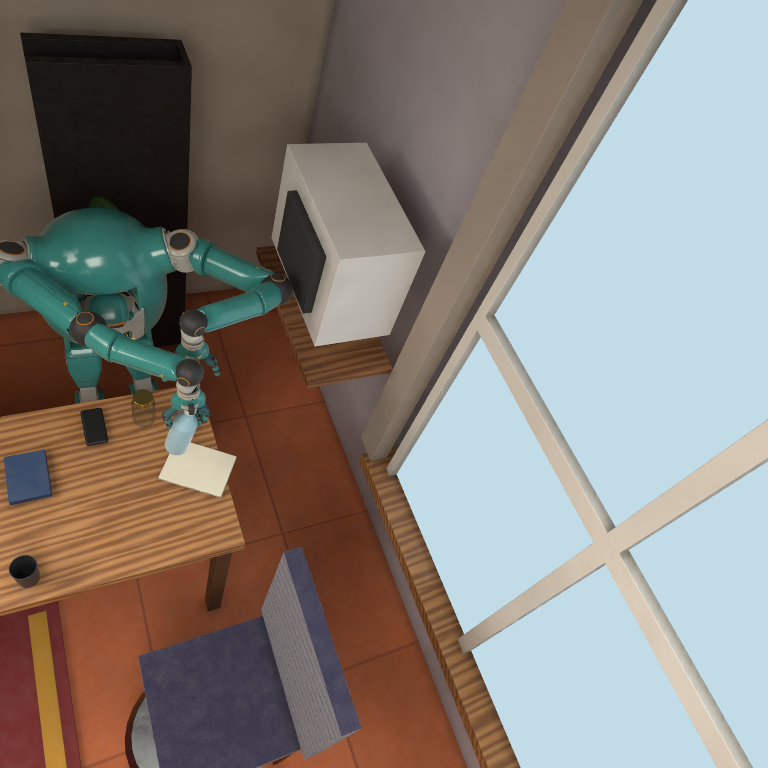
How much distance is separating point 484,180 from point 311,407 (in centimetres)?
184.7

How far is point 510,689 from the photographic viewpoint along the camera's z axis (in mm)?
2016

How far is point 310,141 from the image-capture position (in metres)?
2.833

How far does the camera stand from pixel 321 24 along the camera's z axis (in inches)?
96.25

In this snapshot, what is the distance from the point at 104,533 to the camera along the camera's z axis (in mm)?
1896

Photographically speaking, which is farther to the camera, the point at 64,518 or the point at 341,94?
the point at 341,94

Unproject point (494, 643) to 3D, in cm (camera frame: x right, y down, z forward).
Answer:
(34.7, 81.5, 205.6)

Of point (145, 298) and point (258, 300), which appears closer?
point (258, 300)

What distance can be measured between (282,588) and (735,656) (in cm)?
108.0

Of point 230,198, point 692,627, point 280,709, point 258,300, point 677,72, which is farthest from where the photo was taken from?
point 230,198

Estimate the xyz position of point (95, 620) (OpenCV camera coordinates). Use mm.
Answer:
(-1072, 879, 2433)

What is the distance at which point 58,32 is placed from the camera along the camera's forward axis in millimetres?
2135

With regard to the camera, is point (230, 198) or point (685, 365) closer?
point (685, 365)

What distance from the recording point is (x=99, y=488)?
1965 millimetres

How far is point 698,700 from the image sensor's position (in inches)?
51.23

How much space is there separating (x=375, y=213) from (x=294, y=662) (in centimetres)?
126.8

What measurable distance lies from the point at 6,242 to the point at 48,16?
84.5 centimetres

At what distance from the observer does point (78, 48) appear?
2.016m

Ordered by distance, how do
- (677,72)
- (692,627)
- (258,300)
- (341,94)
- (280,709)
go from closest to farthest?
(677,72)
(692,627)
(258,300)
(280,709)
(341,94)

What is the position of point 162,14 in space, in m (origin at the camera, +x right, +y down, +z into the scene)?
(-0.747, -1.246, 2.208)

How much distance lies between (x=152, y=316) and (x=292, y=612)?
1030 mm

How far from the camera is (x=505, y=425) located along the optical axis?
5.895 ft

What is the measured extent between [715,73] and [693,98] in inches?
2.02
